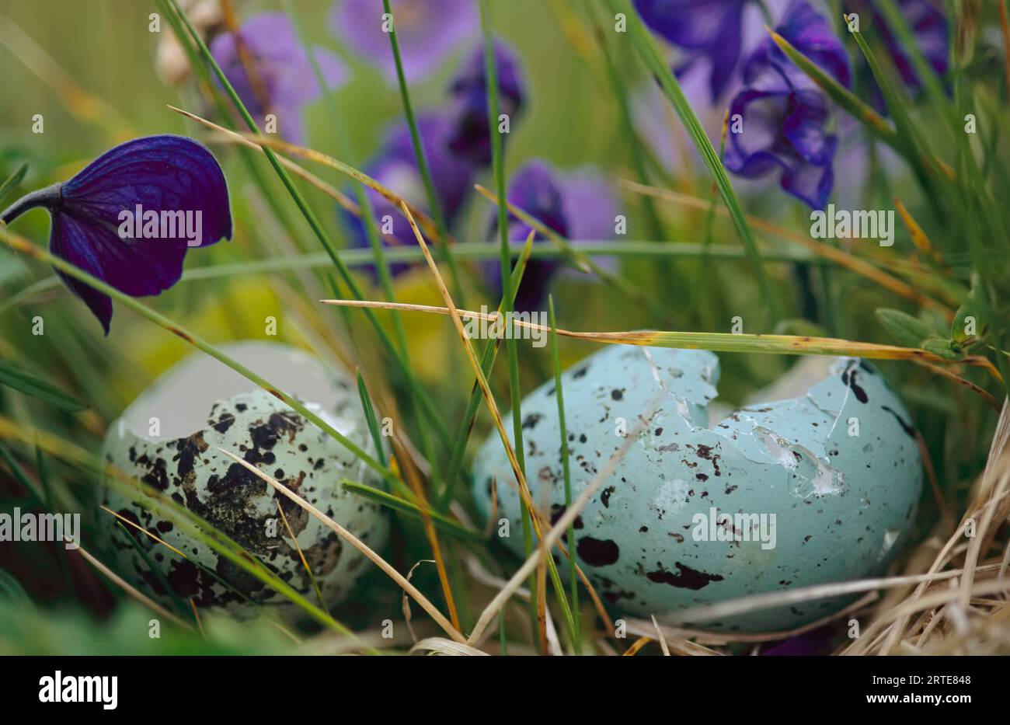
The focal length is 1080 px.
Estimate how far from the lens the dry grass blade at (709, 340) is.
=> about 5.0in
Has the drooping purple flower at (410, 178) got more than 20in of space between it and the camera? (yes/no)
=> no
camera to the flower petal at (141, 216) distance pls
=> about 5.0in
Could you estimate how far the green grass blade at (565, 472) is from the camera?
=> about 4.9in
